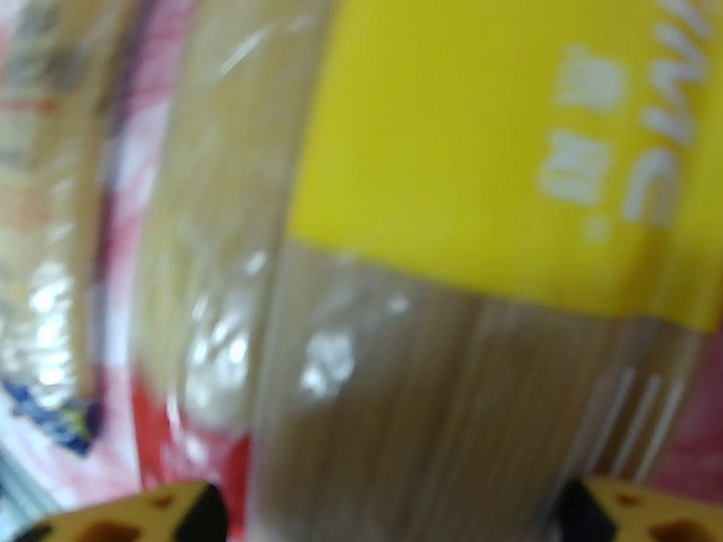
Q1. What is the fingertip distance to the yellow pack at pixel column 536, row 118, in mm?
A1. Close to 75 millimeters.

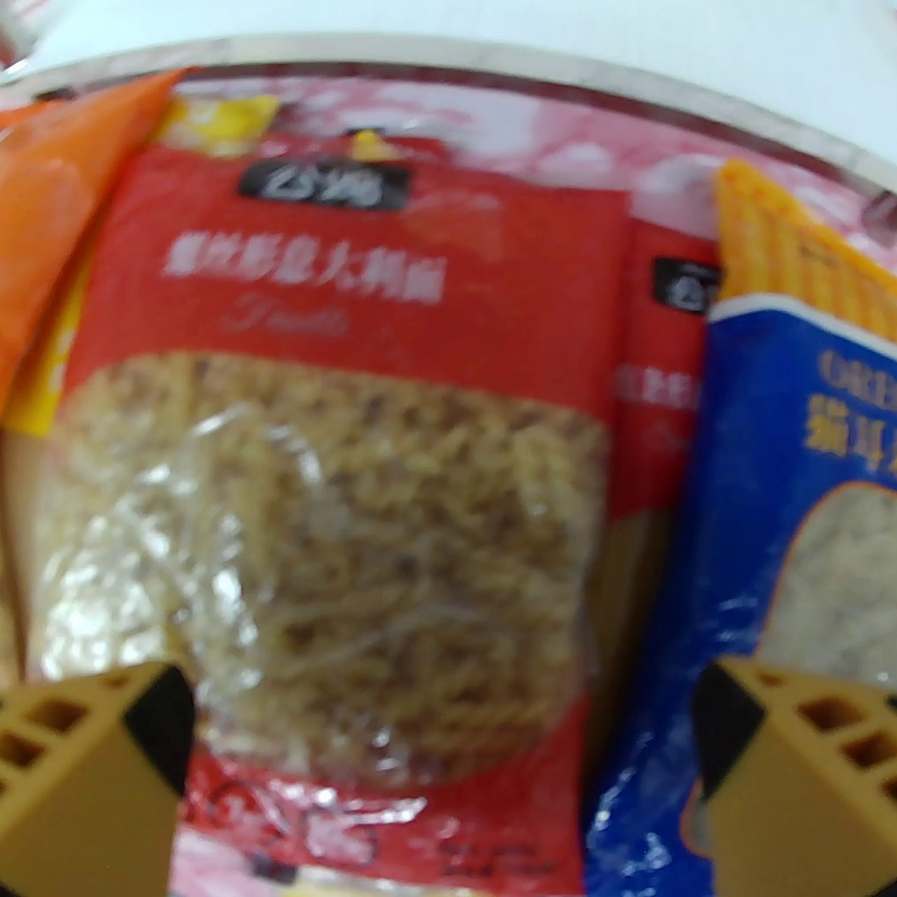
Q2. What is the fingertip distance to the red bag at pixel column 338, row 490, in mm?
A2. Close to 61 millimeters.

